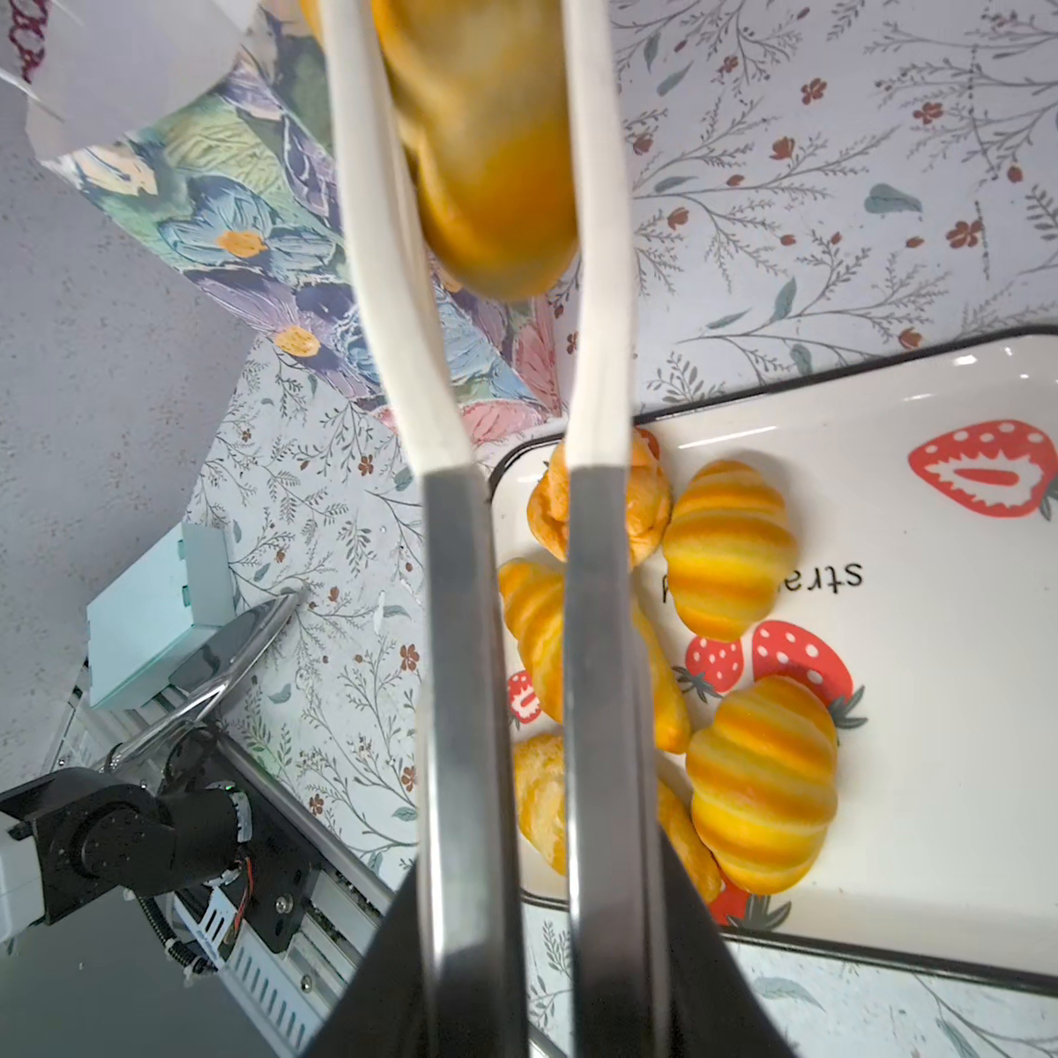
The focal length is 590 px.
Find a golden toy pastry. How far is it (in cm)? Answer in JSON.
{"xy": [758, 762], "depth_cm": 26.9}
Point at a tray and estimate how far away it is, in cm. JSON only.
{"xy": [999, 582], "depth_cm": 27.8}
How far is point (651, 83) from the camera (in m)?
0.451
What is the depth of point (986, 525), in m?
0.285
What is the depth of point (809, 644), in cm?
31.1
